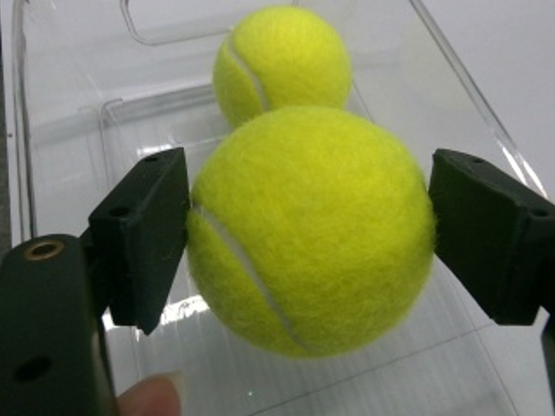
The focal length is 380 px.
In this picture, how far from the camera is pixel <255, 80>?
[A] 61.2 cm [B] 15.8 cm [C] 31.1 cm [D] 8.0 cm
B

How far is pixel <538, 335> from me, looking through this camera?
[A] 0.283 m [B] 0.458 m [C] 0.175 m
C

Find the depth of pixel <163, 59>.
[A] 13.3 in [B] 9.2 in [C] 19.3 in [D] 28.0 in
B

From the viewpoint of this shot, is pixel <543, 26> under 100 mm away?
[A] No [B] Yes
A

